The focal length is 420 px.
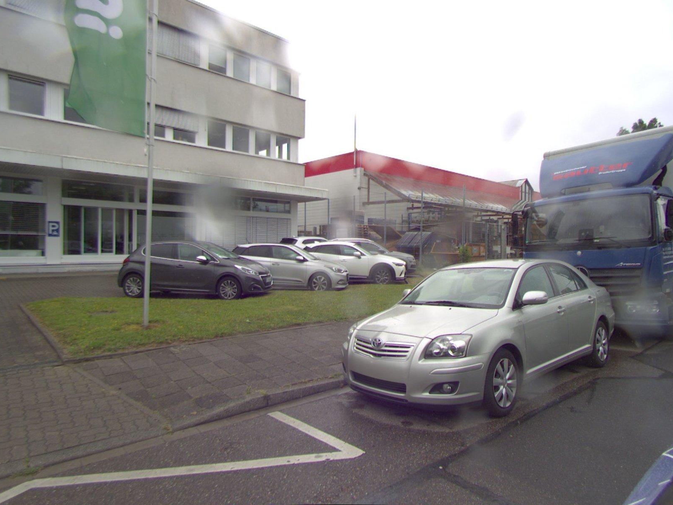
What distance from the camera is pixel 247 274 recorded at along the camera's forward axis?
10301mm

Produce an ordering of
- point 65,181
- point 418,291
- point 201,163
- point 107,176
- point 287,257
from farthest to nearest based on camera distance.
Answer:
point 201,163, point 65,181, point 107,176, point 287,257, point 418,291

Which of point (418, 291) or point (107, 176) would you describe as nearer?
point (418, 291)

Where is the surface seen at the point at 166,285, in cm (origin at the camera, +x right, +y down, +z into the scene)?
(-426, 79, 1050)

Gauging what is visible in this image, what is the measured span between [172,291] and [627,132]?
10601mm

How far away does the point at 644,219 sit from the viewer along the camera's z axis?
25.2 ft

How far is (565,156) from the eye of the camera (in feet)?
27.7

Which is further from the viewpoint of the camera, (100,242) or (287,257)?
(100,242)

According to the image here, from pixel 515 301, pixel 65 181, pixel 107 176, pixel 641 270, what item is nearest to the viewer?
pixel 515 301

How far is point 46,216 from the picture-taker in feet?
53.5

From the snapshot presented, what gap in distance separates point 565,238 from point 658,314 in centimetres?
177

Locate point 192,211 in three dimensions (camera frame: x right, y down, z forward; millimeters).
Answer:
(-6907, -1876, 20074)

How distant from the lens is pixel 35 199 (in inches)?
630

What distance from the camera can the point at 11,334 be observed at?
6572 millimetres

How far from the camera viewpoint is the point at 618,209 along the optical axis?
319 inches

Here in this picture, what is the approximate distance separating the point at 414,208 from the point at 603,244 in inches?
1285

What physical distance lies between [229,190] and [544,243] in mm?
15278

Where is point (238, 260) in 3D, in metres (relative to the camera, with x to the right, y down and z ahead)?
(-2.46, 0.19, 10.52)

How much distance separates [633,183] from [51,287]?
47.8 ft

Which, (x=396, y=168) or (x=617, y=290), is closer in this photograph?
(x=617, y=290)

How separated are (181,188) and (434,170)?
94.3 feet

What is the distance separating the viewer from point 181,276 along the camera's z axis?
1044 centimetres

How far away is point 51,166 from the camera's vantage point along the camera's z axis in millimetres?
14650
